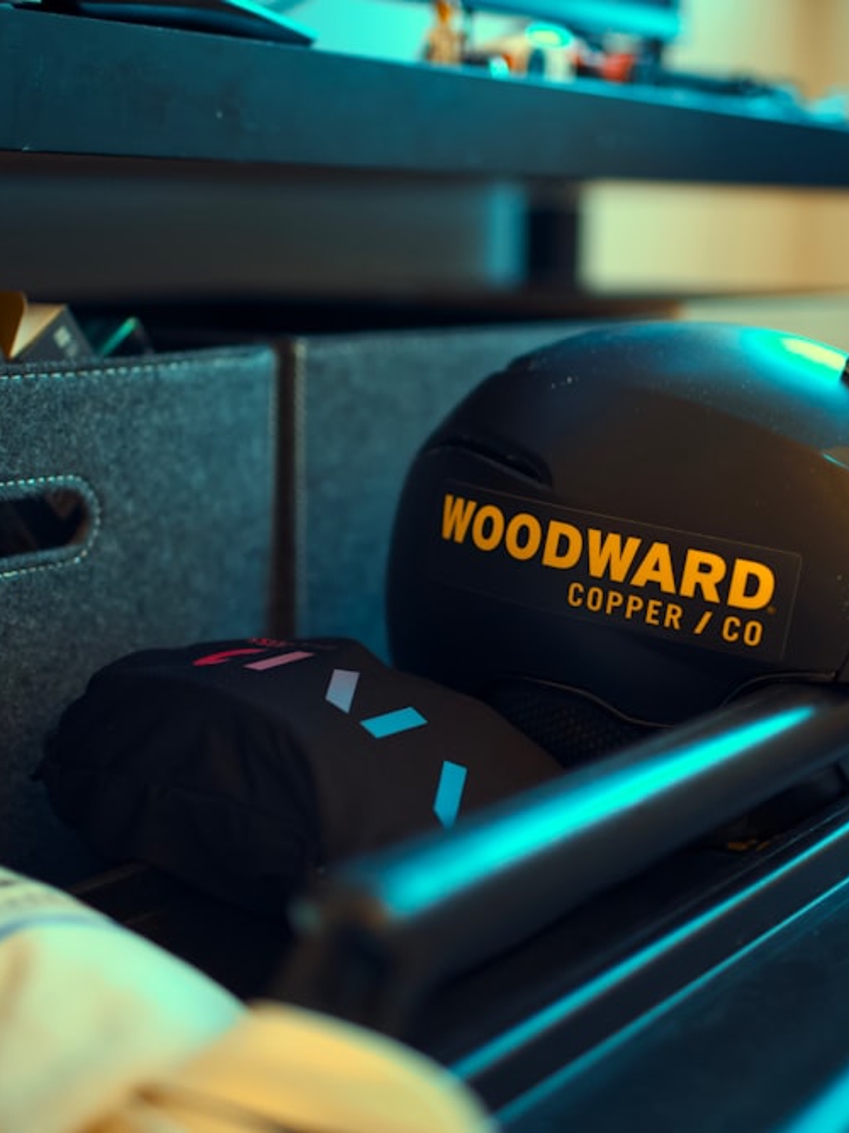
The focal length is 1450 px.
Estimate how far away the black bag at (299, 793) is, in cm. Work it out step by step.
Opposite edges: (41, 780), (558, 767)
Actual span ~ 19.4 cm
Apparent span = sqrt((558 - 41)**2 + (780 - 767)**2) = 517 px
Depth = focal length * actual span / apparent span = 1450 * 19.4 / 517 = 54.4 cm
